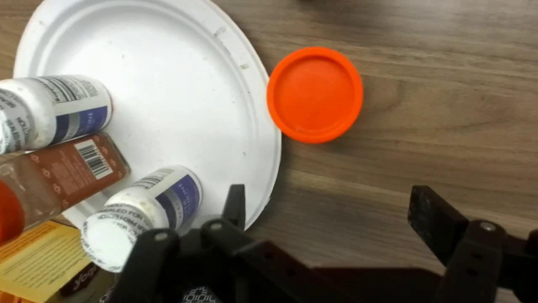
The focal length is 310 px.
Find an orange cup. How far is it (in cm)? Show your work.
Pixel: (315, 94)
Edges: (266, 95), (363, 95)
Apparent size = 363 − 266 = 97 px
Actual size ≈ 5.1 cm
Depth = focal length × actual size / apparent size = 310 × 5.1 / 97 = 16.3 cm
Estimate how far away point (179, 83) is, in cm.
23.2
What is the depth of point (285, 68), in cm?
16.4
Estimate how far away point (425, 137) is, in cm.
21.1
